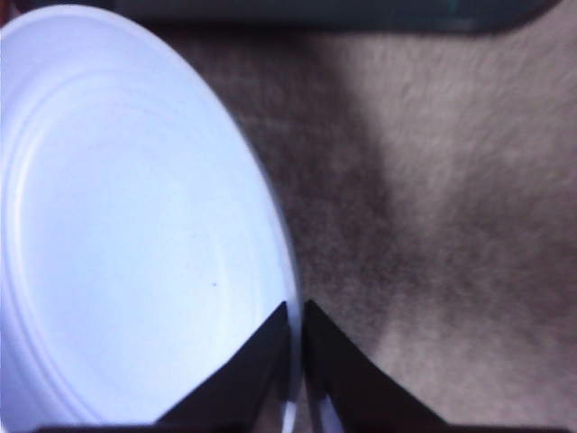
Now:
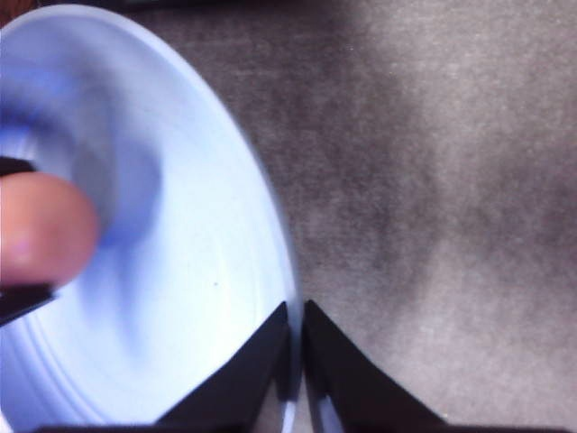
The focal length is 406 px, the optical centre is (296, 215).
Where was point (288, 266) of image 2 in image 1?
moved
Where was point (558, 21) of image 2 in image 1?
out of view
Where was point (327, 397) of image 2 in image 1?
on the gripper
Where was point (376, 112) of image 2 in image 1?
[410, 192]
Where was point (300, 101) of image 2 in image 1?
[316, 164]
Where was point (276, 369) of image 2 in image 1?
on the gripper
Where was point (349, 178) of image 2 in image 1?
[370, 266]
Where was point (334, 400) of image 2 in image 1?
on the gripper
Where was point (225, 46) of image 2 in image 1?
[228, 84]
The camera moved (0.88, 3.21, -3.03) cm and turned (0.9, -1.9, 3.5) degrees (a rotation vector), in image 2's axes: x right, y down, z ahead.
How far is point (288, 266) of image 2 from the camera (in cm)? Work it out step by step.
Same point in image 1: it moved, so can't triangulate
Depth by eye ≈ 10.3 cm
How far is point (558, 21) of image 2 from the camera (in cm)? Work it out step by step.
Same point in image 1: out of view, so can't triangulate
Depth by eye ≈ 12.4 cm
